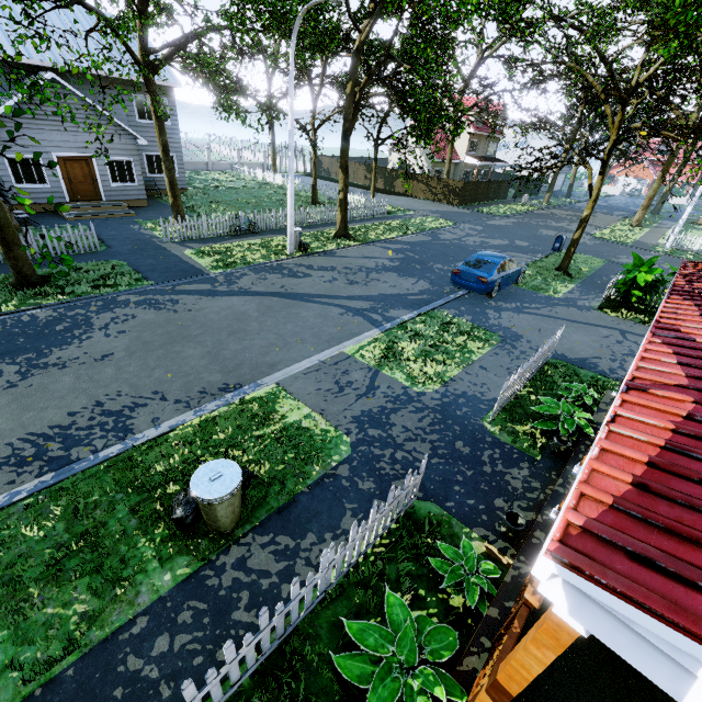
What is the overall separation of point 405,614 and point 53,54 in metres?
27.3

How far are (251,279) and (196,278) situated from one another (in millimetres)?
1994

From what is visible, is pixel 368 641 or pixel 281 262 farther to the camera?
pixel 281 262

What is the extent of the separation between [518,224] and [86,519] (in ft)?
106

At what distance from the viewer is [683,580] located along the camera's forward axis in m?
1.43

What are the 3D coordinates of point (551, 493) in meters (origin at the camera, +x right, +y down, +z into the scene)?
(3.31, 2.35, 5.81)

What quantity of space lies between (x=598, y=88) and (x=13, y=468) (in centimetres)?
2242

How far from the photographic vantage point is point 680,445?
2107 mm

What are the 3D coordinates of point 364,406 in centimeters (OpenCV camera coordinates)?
(30, 122, 775)

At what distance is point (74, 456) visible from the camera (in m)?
6.08

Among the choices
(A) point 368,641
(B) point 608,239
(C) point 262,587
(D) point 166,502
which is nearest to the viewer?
(A) point 368,641

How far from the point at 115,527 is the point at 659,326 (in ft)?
24.3

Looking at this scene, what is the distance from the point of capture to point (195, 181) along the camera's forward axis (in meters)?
29.5

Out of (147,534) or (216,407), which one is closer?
(147,534)

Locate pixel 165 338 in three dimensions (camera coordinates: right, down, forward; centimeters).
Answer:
(-500, -34, 945)

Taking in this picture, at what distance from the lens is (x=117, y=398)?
289 inches

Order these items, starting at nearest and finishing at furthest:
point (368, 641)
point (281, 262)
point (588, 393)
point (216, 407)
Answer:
point (368, 641) → point (216, 407) → point (588, 393) → point (281, 262)

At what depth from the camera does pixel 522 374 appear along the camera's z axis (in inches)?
312

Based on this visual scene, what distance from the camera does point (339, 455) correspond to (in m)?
6.49

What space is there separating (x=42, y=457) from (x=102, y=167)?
1869cm

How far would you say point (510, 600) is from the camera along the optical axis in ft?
13.9

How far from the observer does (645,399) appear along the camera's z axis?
256 centimetres

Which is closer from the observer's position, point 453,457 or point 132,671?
point 132,671
